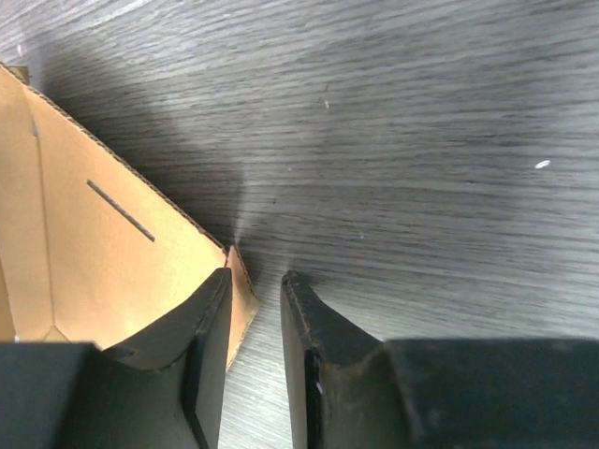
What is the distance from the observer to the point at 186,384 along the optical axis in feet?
0.187

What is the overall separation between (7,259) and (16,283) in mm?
23

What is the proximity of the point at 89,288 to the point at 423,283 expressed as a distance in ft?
0.663

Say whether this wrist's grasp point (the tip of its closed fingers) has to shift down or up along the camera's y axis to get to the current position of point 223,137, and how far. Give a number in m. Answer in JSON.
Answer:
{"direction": "up", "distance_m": 0.050}

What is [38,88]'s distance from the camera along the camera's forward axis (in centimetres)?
18.4

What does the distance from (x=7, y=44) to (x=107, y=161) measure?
85 mm

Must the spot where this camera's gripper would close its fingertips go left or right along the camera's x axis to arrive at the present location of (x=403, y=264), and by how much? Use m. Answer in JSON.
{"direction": "right", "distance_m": 0.048}

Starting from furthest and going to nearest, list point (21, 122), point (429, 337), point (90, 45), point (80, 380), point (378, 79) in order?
1. point (21, 122)
2. point (90, 45)
3. point (429, 337)
4. point (378, 79)
5. point (80, 380)

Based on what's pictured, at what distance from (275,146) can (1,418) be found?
0.108 metres

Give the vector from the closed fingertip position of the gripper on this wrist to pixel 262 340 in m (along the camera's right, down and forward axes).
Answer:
(0.001, 0.032, 0.029)

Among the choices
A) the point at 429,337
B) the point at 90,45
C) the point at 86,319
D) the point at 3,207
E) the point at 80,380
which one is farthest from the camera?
the point at 86,319

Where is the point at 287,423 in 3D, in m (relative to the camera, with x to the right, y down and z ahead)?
(-0.006, 0.097, 0.196)

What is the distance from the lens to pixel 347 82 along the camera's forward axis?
0.107 m

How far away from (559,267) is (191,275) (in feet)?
0.435

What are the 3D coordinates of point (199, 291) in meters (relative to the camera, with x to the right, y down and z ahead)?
(-0.029, 0.020, 0.116)

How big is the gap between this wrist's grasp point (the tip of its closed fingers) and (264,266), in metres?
0.009

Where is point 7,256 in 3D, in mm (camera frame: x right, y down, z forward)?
(-180, 20, 233)

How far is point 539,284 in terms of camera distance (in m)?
0.105

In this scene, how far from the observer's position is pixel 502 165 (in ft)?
0.320

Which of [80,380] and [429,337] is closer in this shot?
[80,380]

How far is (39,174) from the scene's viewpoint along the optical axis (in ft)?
0.657

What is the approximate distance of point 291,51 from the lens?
0.365 ft

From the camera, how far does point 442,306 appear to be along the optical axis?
12.2cm

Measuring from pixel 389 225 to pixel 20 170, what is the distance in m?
0.191

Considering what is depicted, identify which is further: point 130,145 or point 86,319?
point 86,319

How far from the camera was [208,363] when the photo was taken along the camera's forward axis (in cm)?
8.2

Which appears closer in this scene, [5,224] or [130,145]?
[130,145]
